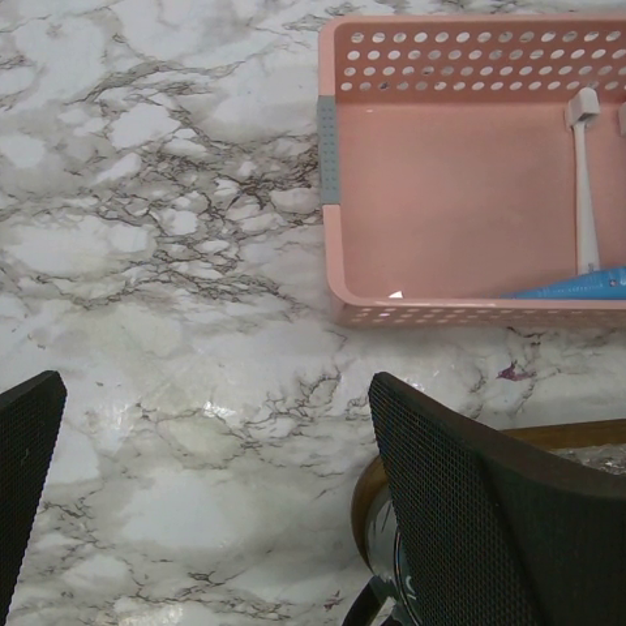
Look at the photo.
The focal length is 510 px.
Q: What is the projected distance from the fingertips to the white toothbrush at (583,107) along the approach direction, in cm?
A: 30.4 centimeters
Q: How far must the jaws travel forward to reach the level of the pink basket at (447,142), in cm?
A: 29.5 centimeters
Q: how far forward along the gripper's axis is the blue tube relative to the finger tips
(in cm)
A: 15.5 centimeters
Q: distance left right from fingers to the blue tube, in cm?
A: right by 26.5 centimeters
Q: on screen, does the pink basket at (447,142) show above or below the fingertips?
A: above
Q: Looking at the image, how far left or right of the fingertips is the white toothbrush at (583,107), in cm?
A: right by 28.0 centimeters
